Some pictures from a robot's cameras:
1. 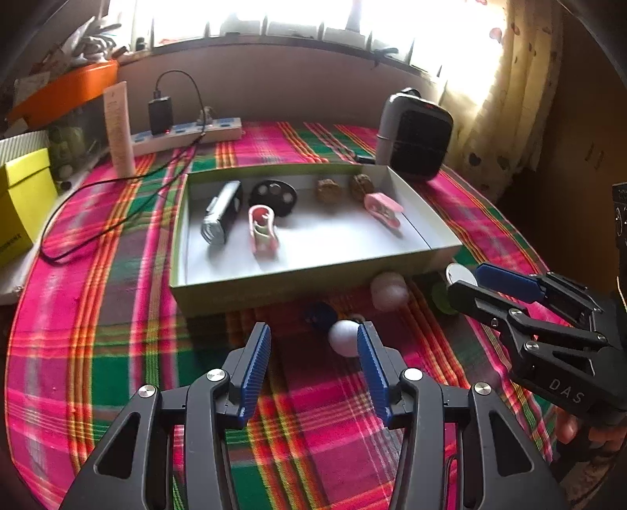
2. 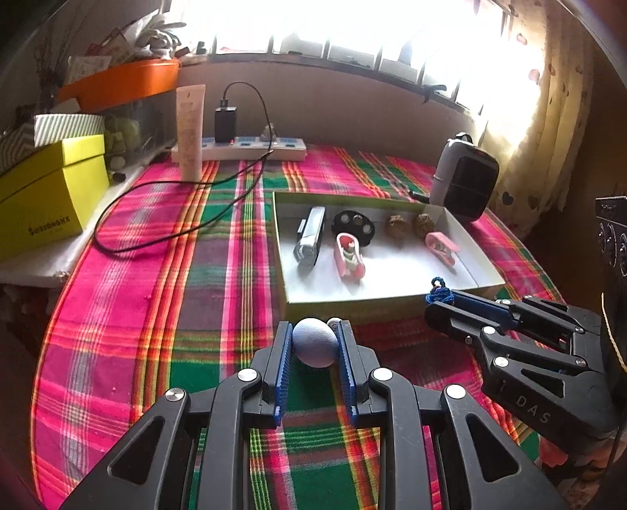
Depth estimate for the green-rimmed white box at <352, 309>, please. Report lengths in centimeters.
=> Roughly 16.6 cm
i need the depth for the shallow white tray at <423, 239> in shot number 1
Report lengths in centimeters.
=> Roughly 24.6 cm
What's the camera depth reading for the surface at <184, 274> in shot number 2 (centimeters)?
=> Roughly 19.5 cm
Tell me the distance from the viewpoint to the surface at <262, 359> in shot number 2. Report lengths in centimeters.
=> Roughly 8.7 cm
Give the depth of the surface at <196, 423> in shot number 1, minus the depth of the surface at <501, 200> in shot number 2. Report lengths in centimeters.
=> -58.6 cm
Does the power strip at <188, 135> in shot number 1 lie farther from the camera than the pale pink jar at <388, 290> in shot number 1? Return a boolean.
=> True
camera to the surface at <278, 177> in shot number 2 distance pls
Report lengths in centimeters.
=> Roughly 35.0 cm
